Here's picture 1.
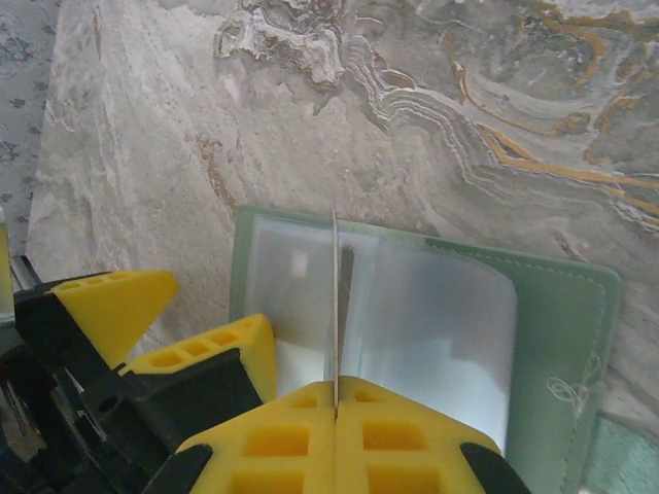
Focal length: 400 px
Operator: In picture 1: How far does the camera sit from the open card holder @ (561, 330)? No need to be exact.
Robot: Around 118 mm
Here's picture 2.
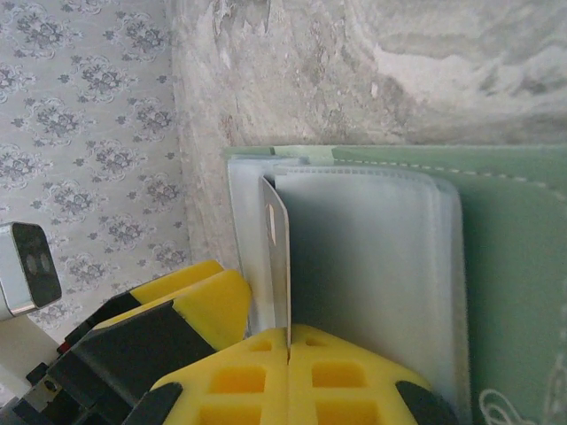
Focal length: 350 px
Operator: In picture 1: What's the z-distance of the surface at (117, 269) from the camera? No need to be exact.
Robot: Around 311 mm
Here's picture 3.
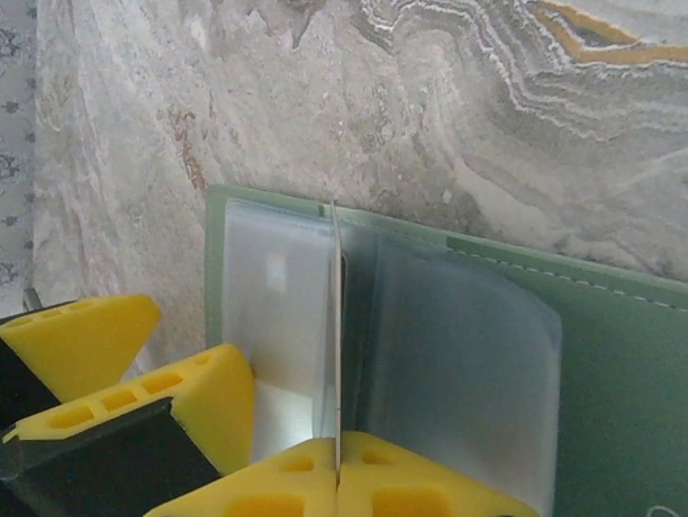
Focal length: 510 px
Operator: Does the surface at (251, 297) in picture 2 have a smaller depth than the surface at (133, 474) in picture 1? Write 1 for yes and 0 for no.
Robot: 0
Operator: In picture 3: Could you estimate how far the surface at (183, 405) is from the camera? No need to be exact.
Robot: Around 125 mm
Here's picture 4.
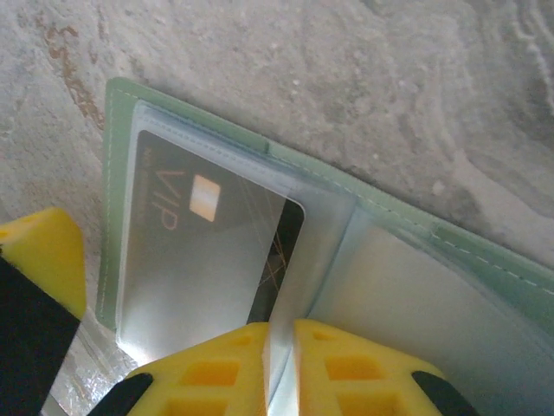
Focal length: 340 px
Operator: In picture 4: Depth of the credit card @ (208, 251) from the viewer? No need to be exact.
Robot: Around 98 mm
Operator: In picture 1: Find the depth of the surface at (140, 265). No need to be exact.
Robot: Around 287 mm
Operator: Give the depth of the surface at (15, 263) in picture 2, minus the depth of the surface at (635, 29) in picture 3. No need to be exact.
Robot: 71 mm
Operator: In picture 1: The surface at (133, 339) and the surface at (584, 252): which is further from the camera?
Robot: The surface at (133, 339)
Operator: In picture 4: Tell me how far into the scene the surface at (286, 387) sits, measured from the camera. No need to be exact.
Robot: Around 96 mm
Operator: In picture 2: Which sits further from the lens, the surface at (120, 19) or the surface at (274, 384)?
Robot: The surface at (120, 19)
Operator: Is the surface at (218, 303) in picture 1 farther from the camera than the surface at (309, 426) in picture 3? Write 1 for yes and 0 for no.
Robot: 1
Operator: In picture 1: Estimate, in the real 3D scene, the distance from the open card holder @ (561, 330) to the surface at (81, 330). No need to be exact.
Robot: Around 224 mm
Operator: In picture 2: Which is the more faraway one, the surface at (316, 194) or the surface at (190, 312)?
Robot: The surface at (190, 312)
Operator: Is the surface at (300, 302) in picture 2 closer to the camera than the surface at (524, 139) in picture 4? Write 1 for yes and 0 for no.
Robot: 0
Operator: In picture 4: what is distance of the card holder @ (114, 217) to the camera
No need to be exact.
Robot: Around 125 mm
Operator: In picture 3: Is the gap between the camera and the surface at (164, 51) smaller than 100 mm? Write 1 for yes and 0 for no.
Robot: 0
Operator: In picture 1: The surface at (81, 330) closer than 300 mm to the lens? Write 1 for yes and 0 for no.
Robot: 1
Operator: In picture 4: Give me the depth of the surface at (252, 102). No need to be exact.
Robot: Around 90 mm
